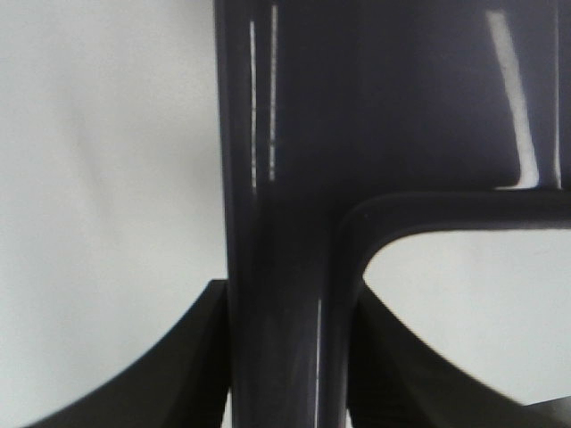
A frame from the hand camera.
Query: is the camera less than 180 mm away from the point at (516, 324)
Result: Nope
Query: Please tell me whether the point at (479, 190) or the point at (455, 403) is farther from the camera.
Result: The point at (479, 190)
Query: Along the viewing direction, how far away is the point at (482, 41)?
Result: 160 mm
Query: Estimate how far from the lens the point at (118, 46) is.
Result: 171 mm
